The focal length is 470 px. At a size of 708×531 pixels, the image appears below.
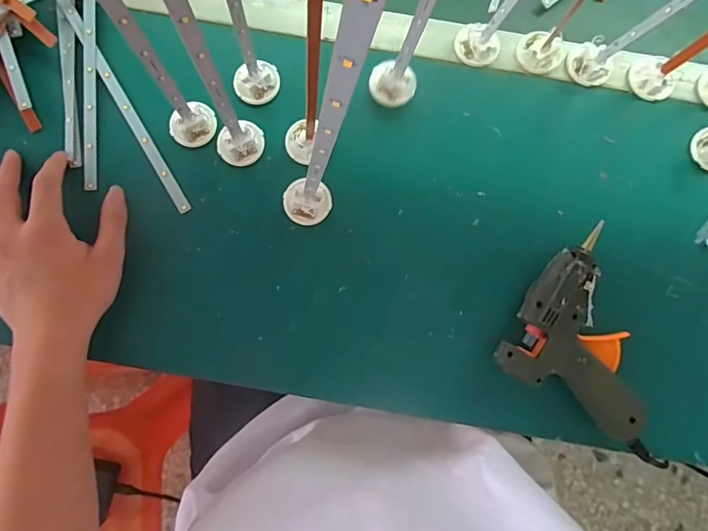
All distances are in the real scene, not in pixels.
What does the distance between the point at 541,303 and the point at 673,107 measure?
22.7 cm

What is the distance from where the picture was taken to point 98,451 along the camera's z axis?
0.602 metres

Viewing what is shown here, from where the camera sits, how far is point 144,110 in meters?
0.374

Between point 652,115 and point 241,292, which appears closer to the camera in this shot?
point 241,292

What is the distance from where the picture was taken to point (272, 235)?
1.260 feet

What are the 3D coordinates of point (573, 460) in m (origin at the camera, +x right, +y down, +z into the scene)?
(0.499, 0.440, 1.191)

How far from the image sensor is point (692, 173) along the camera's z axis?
1.391ft

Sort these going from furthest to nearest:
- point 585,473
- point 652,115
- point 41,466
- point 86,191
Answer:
point 585,473, point 652,115, point 86,191, point 41,466

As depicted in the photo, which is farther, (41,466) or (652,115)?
(652,115)

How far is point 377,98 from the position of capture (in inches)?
15.19

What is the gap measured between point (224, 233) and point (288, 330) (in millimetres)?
96

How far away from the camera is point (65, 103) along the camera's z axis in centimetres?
36.9

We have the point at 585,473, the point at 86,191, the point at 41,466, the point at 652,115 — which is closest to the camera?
the point at 41,466

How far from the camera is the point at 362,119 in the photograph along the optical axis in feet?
1.270

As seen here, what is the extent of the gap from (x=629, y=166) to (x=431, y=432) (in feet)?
0.929

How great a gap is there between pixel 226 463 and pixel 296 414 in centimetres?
8.1

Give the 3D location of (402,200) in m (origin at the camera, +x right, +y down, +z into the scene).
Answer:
(0.039, -0.057, 0.395)

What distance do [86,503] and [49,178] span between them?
0.245m

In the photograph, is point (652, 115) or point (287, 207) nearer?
point (287, 207)

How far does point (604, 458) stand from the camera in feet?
3.946

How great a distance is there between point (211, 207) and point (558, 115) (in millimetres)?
309

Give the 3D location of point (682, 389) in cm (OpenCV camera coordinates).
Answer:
(25.8, 9.4, 40.8)

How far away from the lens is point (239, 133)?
36.2cm
